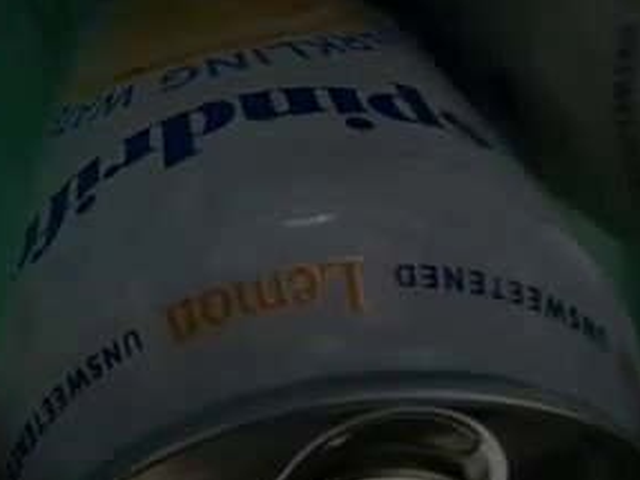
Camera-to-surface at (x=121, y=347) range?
0.061 metres
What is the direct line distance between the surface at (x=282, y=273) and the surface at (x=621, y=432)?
0.033 metres
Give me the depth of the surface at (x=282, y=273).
0.062 metres
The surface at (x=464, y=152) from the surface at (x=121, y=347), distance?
0.039 metres
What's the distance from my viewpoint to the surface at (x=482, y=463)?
0.067 metres
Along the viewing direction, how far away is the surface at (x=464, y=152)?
0.077 metres
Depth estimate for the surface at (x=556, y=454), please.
0.068 metres
